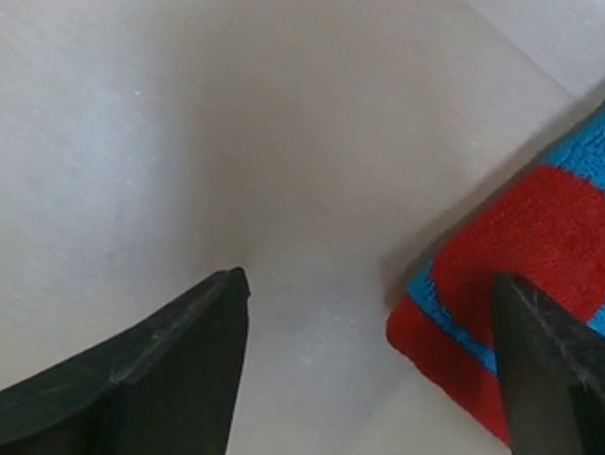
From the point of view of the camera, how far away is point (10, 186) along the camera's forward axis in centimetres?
15.3

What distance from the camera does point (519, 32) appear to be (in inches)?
5.50

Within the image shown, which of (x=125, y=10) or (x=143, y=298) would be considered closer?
(x=125, y=10)

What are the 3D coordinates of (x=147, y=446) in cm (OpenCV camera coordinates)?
(-1.9, 2.8, 9.5)

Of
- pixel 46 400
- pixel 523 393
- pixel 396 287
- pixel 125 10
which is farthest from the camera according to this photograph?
pixel 396 287

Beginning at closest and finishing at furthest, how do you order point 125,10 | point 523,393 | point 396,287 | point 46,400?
1. point 46,400
2. point 523,393
3. point 125,10
4. point 396,287

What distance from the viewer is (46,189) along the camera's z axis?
0.153 m

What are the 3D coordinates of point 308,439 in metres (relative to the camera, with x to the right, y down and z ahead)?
(0.002, 0.052, 0.180)

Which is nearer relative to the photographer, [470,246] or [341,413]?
[470,246]

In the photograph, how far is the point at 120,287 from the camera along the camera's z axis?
162 millimetres

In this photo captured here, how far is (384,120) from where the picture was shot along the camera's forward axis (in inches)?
5.79

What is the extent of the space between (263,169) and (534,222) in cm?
5.9

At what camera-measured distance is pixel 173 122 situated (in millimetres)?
147

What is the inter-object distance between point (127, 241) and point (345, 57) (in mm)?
60

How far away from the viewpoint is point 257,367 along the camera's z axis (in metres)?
0.171

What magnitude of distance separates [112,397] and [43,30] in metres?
0.082

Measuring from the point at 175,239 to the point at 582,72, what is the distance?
0.305ft

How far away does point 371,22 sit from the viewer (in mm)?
139

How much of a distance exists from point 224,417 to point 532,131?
0.085 m

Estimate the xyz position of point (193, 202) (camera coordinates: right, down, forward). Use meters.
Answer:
(-0.022, -0.005, 0.154)

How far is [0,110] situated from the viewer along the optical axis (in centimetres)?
14.6

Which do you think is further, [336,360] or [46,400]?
[336,360]

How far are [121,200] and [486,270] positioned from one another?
79 mm
